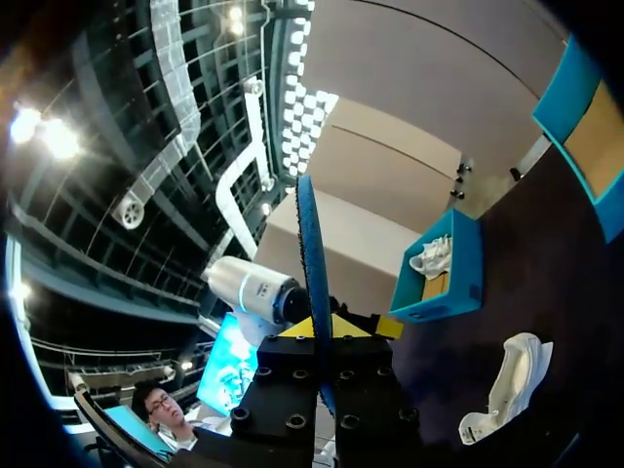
- farther of pixel (361,211) and pixel (209,341): pixel (209,341)
- camera-to-pixel (265,100) distance: 5.19 m
- farther from lens, pixel (427,150) or pixel (469,342): pixel (427,150)
- pixel (177,354) depth from viewpoint: 5.02 m
- pixel (207,337) depth estimate: 6.06 m
